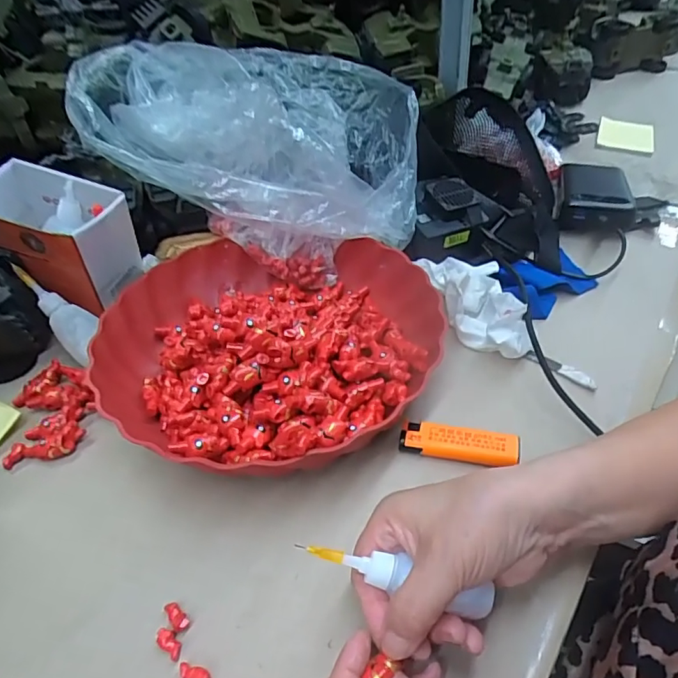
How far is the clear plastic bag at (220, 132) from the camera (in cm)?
45.6
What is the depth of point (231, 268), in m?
0.35
